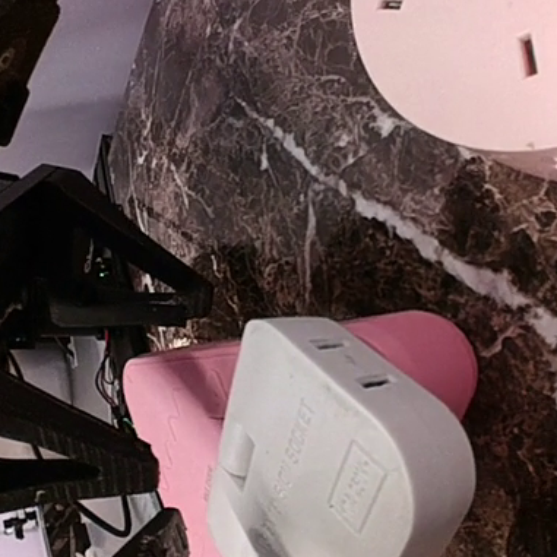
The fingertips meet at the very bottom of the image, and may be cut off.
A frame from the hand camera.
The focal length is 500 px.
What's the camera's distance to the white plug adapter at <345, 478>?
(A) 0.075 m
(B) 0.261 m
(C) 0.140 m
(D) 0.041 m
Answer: (A) 0.075 m
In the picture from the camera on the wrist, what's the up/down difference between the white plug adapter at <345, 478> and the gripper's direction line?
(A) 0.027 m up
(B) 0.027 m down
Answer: (A) 0.027 m up
